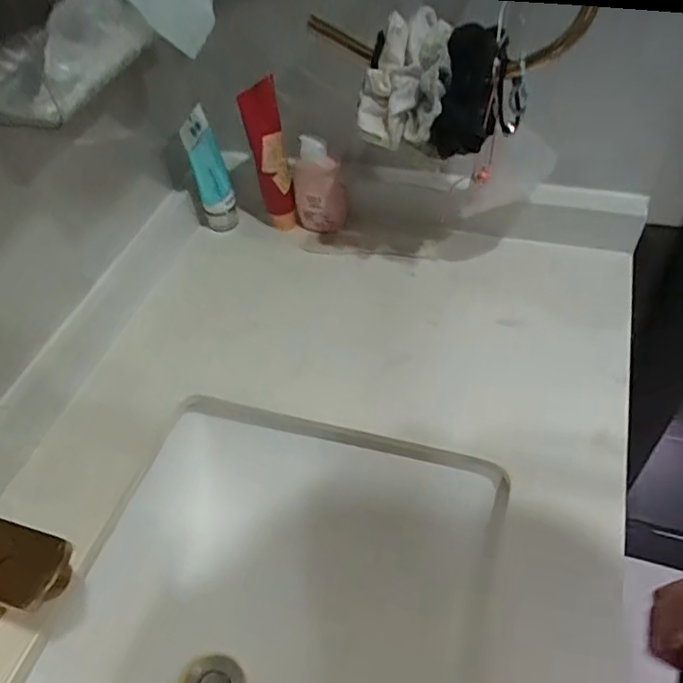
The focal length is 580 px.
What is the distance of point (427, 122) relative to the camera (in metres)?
0.435

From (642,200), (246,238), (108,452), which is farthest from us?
(246,238)

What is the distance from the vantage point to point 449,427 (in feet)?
1.608

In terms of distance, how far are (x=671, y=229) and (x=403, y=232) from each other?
0.277 meters

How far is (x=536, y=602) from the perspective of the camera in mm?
460

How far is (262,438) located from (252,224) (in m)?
0.261

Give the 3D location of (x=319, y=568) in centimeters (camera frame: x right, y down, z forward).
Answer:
(-2.0, 20.9, 53.3)

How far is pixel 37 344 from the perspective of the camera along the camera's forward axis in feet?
1.636

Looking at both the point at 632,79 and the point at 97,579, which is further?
the point at 97,579

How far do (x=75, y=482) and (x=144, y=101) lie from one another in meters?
0.382

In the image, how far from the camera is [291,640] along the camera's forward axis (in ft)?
1.722

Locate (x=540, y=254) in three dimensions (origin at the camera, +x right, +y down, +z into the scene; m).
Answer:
(0.211, -0.093, 0.616)

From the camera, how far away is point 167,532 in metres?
0.563

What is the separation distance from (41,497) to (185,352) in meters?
0.173

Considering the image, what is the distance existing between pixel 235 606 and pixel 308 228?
15.74 inches

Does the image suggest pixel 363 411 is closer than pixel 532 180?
Yes

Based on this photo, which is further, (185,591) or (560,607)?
(185,591)

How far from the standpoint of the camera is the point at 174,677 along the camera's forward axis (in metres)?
0.519

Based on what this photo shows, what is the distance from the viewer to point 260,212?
2.222ft

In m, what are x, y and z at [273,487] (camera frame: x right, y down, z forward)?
(-0.065, 0.139, 0.556)

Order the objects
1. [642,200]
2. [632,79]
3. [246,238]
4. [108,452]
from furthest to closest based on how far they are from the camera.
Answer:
[246,238] > [642,200] > [108,452] > [632,79]

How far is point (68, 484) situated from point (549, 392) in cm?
42.9

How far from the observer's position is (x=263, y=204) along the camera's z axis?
667 mm
